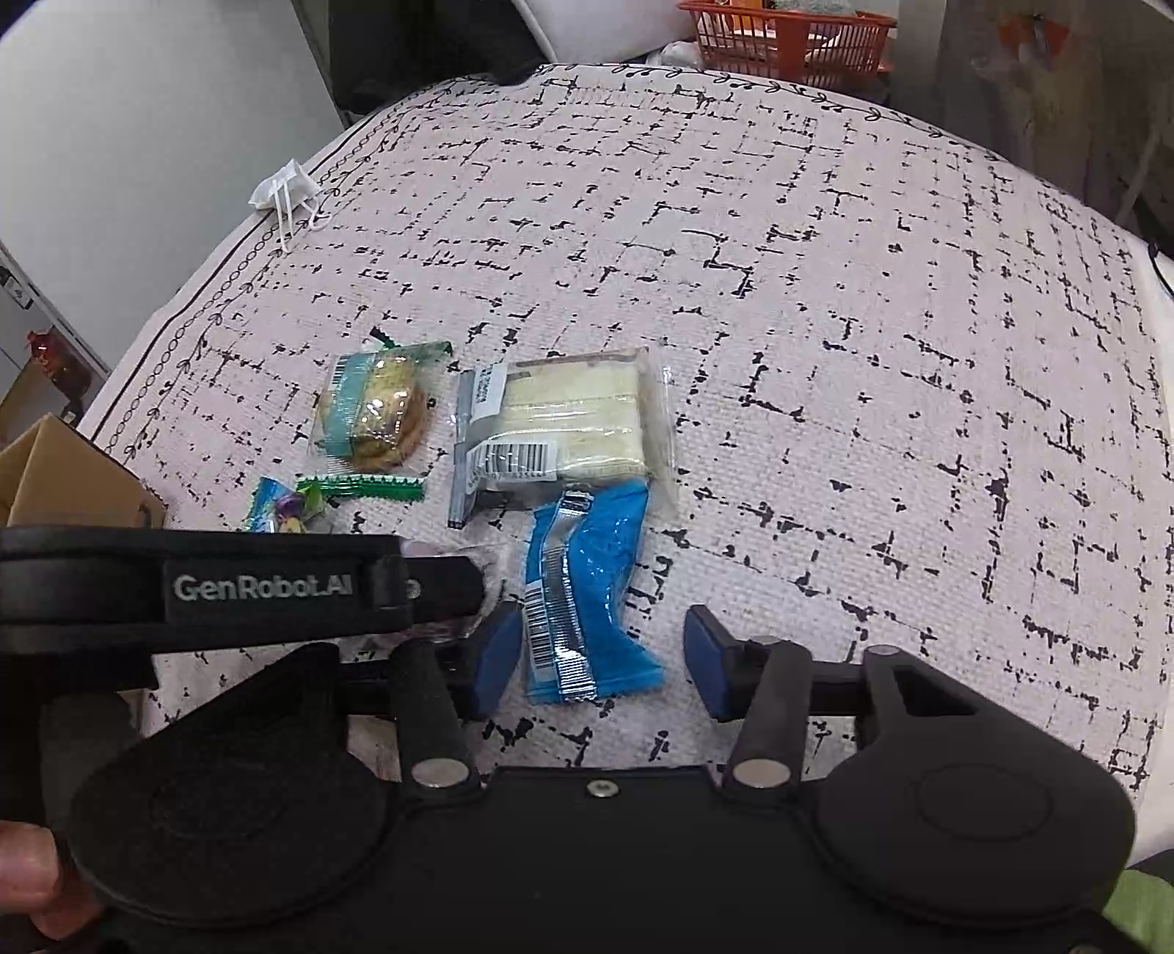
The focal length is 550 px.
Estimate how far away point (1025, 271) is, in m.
0.214
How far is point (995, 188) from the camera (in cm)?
24.9
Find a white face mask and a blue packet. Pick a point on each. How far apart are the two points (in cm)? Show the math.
White face mask: at (287, 190), depth ≈ 33.1 cm
Blue packet: at (585, 541), depth ≈ 16.1 cm
Difference in the image plane ≈ 34.4 cm
Depth difference = 33.1 − 16.1 = 17.0 cm
Distance = √(difference in the image plane² + depth difference²) = √(34.4² + 17.0²) = 38.4 cm
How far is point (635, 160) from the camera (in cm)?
29.6
